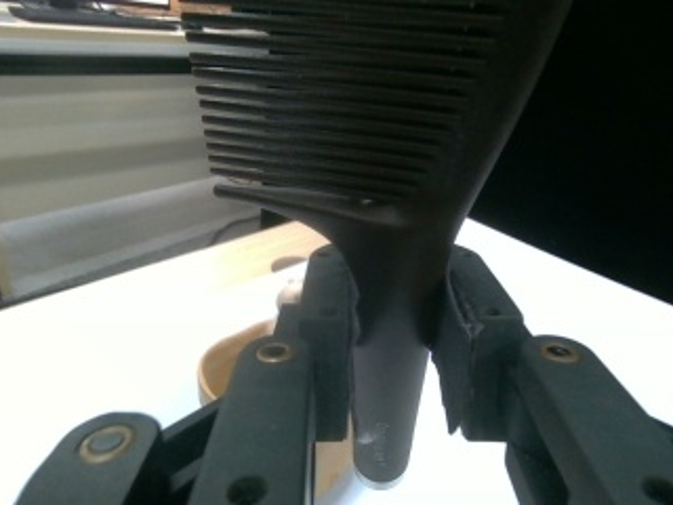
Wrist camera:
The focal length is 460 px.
range the black comb at (375, 158) to the spot at pixel (583, 360):
4.5 centimeters
Euclidean the spot at pixel (446, 344)–the spot at pixel (493, 38):
5.3 centimeters
the black comb at (375, 158) depth estimate:
7.5 centimeters
the spot at pixel (116, 160) depth from viewpoint:
139.6 centimeters
3D distance between the spot at pixel (116, 160) and the spot at pixel (432, 428):
138.2 centimeters
viewer distance to the spot at pixel (493, 38):
6.2 centimeters
the spot at pixel (217, 72) depth:
7.5 centimeters
